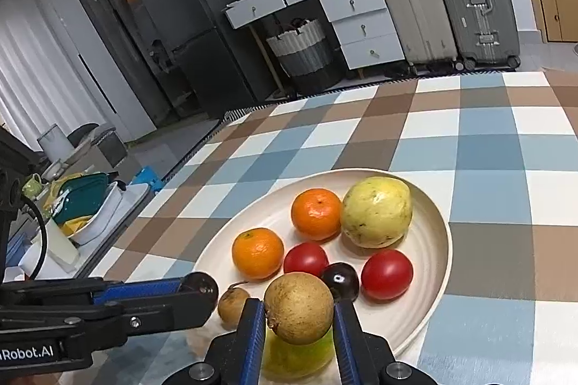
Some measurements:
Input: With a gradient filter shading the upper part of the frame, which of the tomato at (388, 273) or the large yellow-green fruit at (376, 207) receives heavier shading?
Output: The large yellow-green fruit.
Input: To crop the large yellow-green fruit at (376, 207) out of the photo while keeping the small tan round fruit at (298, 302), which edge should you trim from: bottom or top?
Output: Top.
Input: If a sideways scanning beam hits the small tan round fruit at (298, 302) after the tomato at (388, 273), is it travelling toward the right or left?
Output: Left.
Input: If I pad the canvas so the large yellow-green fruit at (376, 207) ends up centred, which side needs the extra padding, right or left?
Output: Right.
